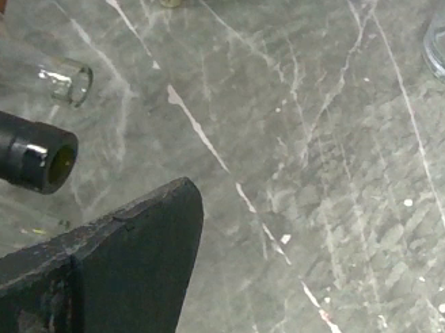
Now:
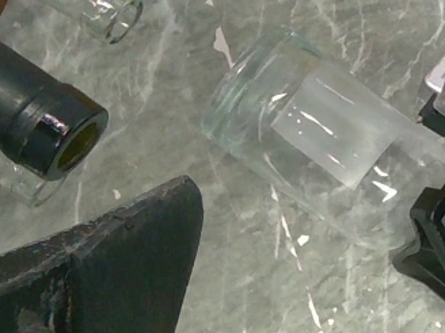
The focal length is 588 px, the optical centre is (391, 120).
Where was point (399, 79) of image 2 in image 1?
[335, 85]
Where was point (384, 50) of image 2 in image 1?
[316, 66]
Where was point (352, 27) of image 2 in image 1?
[283, 54]
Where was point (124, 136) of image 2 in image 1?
[111, 193]
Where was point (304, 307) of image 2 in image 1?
[301, 294]
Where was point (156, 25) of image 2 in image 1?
[115, 96]
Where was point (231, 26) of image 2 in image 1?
[179, 81]
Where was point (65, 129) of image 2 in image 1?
[46, 152]
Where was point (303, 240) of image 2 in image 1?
[286, 239]
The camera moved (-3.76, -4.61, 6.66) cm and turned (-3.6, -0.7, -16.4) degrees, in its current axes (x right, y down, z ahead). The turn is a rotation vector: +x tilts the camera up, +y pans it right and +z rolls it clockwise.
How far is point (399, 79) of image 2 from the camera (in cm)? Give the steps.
In image 1: (335, 85)
Lens distortion: small
Corrected for the turn = (335, 85) rotated by (3.6, 0.7, 16.4) degrees = (359, 35)
Shift in y = 35 − 79 = -44 px
Pixels from centre = 35 − 120 = -85 px
Depth = (focal length × move down − pixels from centre × move ahead) ÷ shift = (588 × (-4.61) − (-85) × 6.66) ÷ (-44) = (-2710.68 − (-566.1)) ÷ (-44) = -2144.58 ÷ (-44) = 48.7 cm
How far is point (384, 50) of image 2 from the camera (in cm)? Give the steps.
In image 1: (316, 66)
Lens distortion: small
Corrected for the turn = (316, 66) rotated by (3.6, 0.7, 16.4) degrees = (346, 11)
Shift in y = 11 − 50 = -39 px
Pixels from centre = 11 − 120 = -109 px
Depth = (focal length × move down − pixels from centre × move ahead) ÷ shift = (588 × (-4.61) − (-109) × 6.66) ÷ (-39) = (-2710.68 − (-725.94)) ÷ (-39) = -1984.74 ÷ (-39) = 50.9 cm
